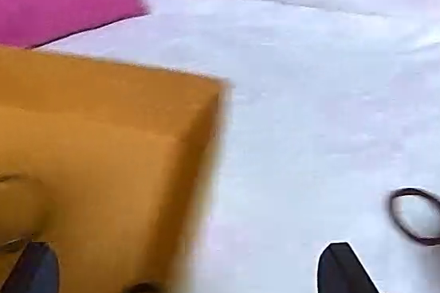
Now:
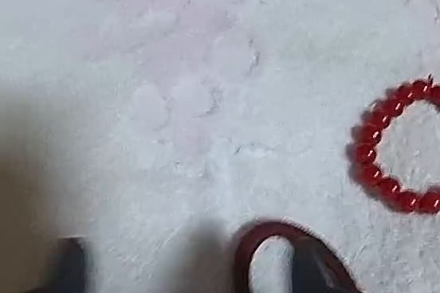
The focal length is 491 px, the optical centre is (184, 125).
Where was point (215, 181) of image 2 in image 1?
[385, 224]
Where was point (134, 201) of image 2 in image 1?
[347, 224]
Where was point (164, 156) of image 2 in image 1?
[362, 207]
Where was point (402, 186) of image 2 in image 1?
out of view
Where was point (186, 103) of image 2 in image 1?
[374, 184]
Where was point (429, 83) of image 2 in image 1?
out of view
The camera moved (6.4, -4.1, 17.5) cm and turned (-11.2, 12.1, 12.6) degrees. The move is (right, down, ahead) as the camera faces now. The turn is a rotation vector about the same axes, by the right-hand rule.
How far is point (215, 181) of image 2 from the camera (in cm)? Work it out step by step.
Same point in image 1: (385, 224)
Lens distortion: too large to triangulate
Estimated depth ≈ 17.1 cm
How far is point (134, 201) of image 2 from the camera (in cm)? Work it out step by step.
Same point in image 1: (347, 224)
Lens distortion: too large to triangulate
Estimated depth ≈ 16.4 cm
